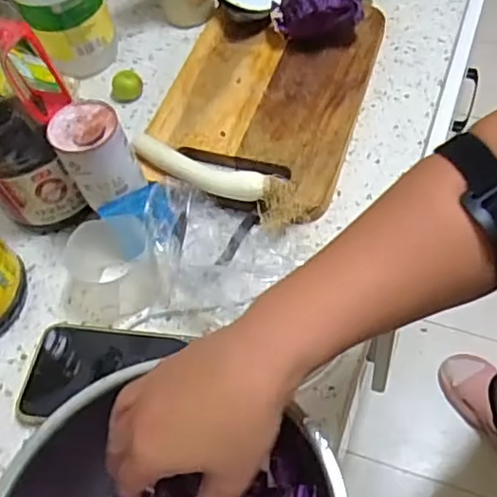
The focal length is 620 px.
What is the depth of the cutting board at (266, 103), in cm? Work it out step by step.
Edge pixels: (384, 16), (266, 222)
Physical span ~ 25.8 cm
Span in the image = sqrt((384 - 266)**2 + (222 - 16)**2) = 237 px
Depth = focal length * physical span / span in the image = 620 * 25.8 / 237 = 67.5 cm
